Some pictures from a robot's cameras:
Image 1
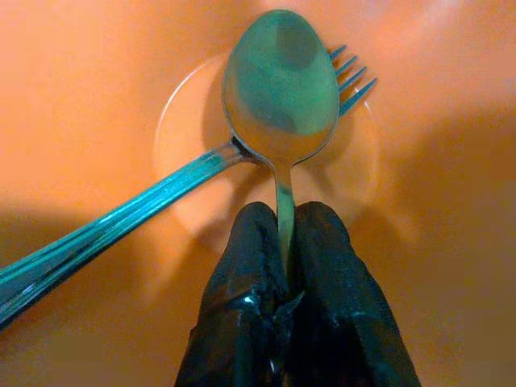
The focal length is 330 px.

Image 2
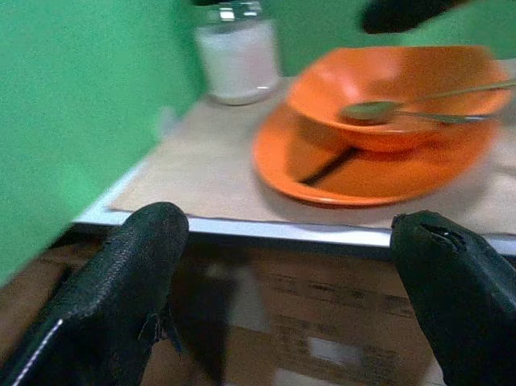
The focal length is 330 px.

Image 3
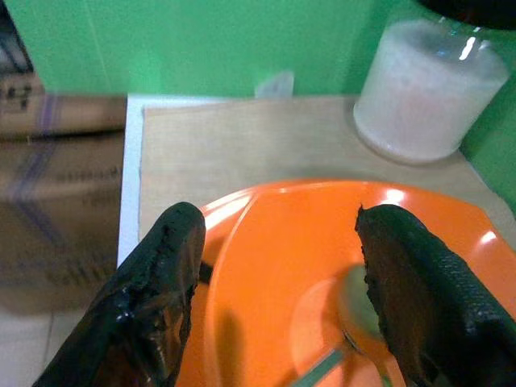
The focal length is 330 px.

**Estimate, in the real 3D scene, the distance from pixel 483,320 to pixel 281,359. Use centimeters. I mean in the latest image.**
Roughly 15.6 cm.

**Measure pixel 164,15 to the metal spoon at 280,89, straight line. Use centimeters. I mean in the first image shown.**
Roughly 5.2 cm.

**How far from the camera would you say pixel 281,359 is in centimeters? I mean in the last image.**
Roughly 19.1 cm.

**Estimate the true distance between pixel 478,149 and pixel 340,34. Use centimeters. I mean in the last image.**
Roughly 16.0 cm.

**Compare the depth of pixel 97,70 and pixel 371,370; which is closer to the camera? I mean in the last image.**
Pixel 371,370.

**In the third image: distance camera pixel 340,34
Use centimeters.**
Roughly 30.1 cm.

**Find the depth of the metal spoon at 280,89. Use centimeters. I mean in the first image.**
Roughly 11.2 cm.

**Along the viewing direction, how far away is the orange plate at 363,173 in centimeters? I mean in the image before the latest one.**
Roughly 29.5 cm.

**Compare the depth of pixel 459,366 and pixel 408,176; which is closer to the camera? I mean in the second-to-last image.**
Pixel 459,366.

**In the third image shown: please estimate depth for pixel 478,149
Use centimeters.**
Roughly 28.8 cm.

